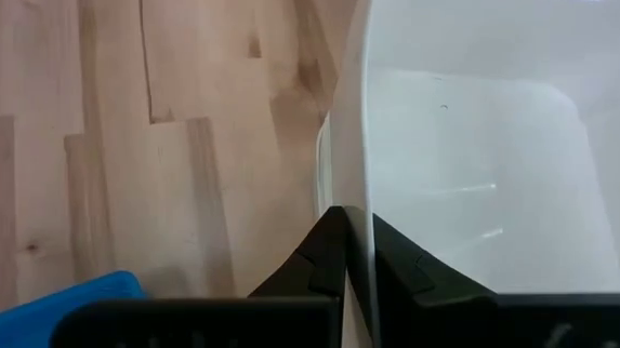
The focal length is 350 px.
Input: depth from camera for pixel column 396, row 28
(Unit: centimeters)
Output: 17.0 cm
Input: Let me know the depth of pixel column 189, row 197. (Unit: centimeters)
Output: 24.8 cm
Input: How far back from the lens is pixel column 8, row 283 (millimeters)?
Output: 224 mm
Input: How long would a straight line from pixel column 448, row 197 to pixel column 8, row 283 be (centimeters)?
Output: 26.7 cm
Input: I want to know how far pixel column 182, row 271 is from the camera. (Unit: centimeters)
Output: 23.7 cm
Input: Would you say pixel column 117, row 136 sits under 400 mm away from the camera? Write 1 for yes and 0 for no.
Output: 1
